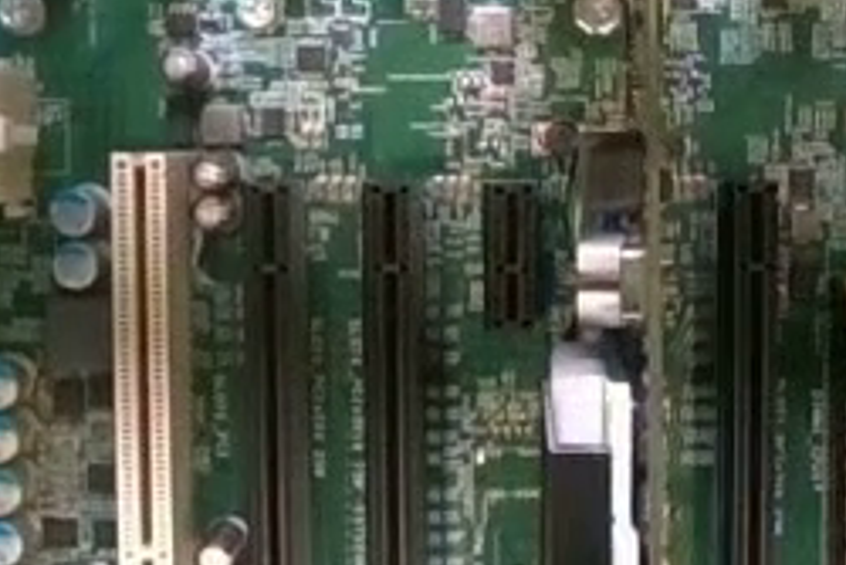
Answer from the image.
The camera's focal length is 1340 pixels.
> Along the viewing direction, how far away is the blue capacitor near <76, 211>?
I'd estimate 8.9 inches.
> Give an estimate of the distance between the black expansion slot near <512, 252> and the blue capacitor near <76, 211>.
My estimate is 2.9 inches.
